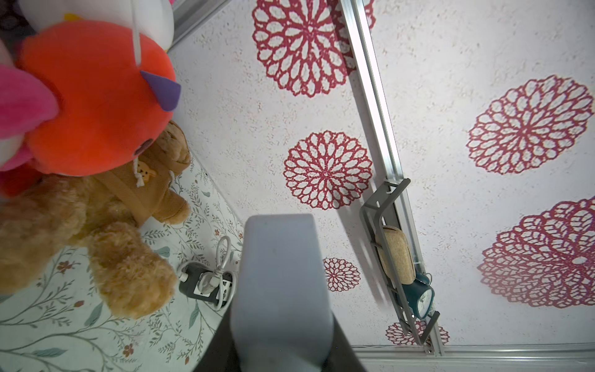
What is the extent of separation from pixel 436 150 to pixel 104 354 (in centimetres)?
62.3

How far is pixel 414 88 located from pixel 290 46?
0.24 m

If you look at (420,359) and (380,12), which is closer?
(380,12)

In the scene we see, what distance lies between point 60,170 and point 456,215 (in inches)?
26.33

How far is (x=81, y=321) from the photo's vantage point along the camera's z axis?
0.26 meters

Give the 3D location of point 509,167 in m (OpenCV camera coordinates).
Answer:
(0.449, -0.031, 0.411)

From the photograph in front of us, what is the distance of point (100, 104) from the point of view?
0.467 ft

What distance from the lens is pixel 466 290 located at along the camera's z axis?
60.3cm

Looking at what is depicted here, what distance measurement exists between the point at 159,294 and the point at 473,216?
628 millimetres

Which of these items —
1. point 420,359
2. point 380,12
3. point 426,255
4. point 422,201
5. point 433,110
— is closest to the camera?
point 380,12

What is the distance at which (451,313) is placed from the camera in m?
0.67

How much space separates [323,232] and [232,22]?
50.4 centimetres

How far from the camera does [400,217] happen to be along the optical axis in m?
0.48

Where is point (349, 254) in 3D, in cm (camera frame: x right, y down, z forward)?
(20.1, 19.7, 62.4)

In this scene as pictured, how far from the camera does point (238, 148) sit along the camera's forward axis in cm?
49.6

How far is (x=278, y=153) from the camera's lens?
0.49 m

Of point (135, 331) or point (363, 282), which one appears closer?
point (135, 331)

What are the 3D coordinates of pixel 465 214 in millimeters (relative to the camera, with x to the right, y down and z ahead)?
(423, 65, 478)

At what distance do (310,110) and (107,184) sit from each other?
0.35 metres

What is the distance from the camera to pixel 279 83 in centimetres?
40.8

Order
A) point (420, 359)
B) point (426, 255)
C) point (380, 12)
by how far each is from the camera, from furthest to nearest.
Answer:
point (420, 359) → point (426, 255) → point (380, 12)

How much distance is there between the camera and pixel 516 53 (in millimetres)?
328

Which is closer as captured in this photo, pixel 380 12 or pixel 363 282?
pixel 380 12
